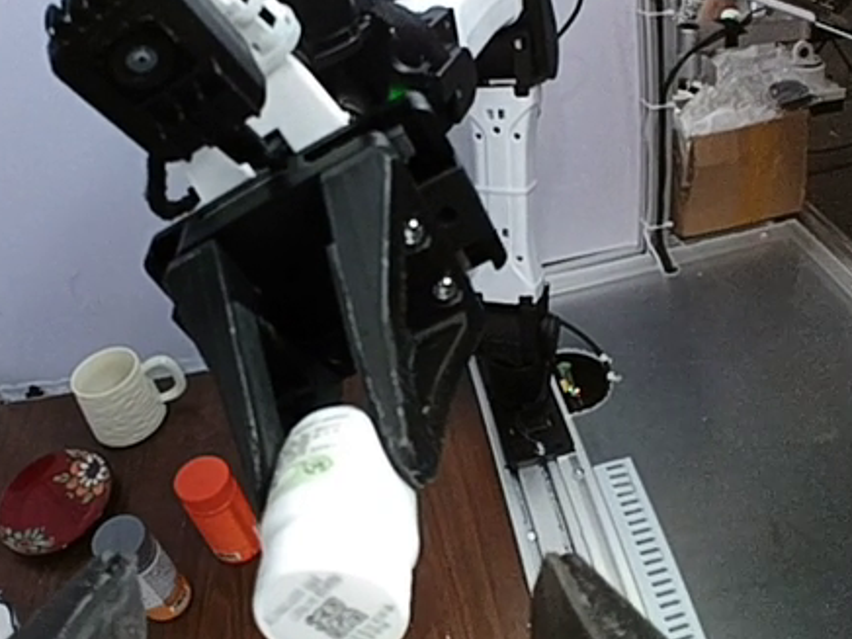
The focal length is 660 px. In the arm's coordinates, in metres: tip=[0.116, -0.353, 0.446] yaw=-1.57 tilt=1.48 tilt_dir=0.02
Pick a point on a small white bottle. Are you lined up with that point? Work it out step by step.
Small white bottle: pixel (335, 585)
Where the gripper would land if lowered vertically: (339, 593)
Offset right in the picture ~ 0.000 m
Offset up in the picture ~ 0.001 m
Picture right, in the arm's axes = (cos(yaw), sin(yaw)) = (cos(-1.57), sin(-1.57)) = (0.001, -1.000)
Picture up, in the arm's axes = (-sin(yaw), cos(yaw)) = (1.000, 0.001)
Move = offset right * picture right + offset up * picture up = 0.000 * (0.001, -1.000) + 0.001 * (1.000, 0.001) = (0.001, 0.000) m
Target = tip + move = (0.116, -0.353) + (0.001, 0.000) = (0.117, -0.353) m
Length of the move = sqrt(0.001**2 + 0.000**2) = 0.001 m
Lined up (within 0.02 m)? 0.001 < 0.02, so yes
